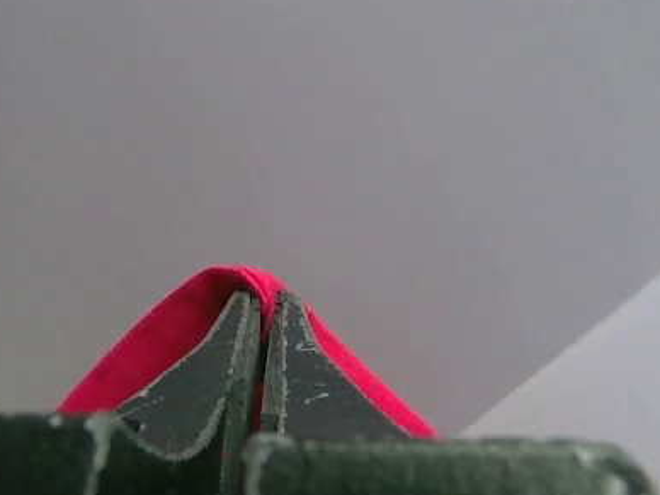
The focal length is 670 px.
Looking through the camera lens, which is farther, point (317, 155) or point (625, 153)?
point (625, 153)

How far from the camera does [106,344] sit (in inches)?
34.35

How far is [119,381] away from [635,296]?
3.510ft

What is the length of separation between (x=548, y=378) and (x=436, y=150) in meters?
0.50

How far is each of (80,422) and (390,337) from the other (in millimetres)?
974

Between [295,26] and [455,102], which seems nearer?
[295,26]

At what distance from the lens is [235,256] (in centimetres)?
84.9

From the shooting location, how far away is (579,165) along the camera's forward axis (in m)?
0.92

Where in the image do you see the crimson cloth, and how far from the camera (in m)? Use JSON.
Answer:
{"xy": [145, 349], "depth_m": 0.191}

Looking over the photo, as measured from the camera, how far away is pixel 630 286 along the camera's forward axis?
1.08 m

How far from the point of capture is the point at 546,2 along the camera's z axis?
2.532 ft

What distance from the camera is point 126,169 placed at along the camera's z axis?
2.449 ft

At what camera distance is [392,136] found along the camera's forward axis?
81.4 cm

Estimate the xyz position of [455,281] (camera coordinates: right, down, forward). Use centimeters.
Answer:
(17.9, 4.8, 96.9)

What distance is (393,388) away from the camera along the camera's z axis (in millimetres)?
1059

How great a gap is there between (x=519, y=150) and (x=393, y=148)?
176 mm

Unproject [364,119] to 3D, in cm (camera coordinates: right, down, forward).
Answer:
(4.1, -15.2, 79.0)

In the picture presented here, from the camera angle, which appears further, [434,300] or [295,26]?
[434,300]
